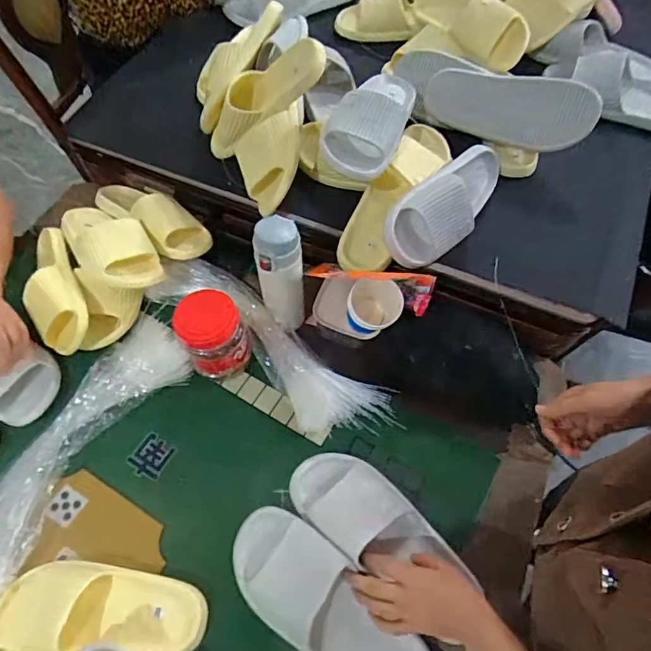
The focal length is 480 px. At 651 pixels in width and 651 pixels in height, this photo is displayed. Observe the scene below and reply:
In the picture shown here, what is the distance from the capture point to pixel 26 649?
56.7 cm

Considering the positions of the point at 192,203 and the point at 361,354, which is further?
the point at 192,203

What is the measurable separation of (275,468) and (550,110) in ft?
2.325

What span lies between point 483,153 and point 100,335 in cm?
68.0

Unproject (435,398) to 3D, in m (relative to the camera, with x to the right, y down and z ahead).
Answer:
(0.168, 0.111, 0.731)

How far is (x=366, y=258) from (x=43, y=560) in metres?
0.617

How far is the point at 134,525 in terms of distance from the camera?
26.25 inches

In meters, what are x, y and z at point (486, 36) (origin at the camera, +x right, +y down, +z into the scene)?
(0.311, -0.557, 0.928)

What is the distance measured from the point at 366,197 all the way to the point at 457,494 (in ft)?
1.525

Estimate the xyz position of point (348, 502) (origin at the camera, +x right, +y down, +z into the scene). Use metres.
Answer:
(0.030, 0.233, 0.632)

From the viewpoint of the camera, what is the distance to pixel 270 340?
2.456 feet

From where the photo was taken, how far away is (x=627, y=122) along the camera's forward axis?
0.892m

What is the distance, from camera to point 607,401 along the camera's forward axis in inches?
20.70

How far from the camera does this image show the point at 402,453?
2.325 feet

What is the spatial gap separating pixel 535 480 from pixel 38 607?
672 millimetres

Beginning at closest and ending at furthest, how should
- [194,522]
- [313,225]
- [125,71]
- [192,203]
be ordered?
[194,522]
[313,225]
[192,203]
[125,71]

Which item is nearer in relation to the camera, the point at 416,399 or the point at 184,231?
the point at 416,399

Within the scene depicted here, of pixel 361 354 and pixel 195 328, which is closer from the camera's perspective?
pixel 195 328

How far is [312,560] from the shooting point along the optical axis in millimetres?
623

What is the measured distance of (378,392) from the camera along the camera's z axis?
2.395ft

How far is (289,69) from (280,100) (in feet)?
0.267

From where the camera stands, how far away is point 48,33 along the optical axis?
1323 millimetres

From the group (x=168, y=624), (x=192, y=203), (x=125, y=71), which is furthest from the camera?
(x=125, y=71)
